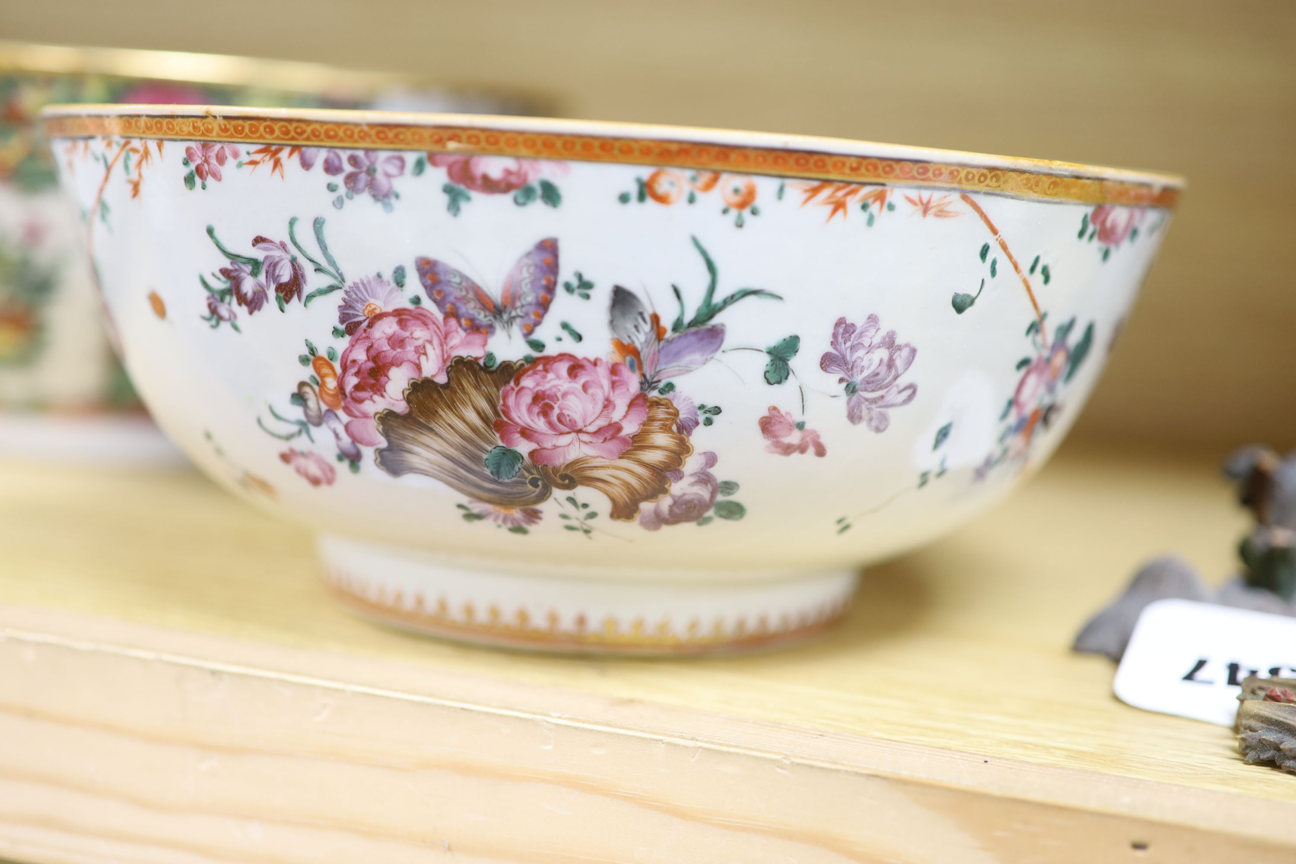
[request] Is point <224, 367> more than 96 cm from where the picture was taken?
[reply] No.
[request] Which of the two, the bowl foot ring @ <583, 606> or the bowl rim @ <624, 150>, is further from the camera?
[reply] The bowl foot ring.
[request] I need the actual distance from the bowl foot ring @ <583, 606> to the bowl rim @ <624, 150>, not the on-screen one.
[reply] Approx. 12.1 cm.
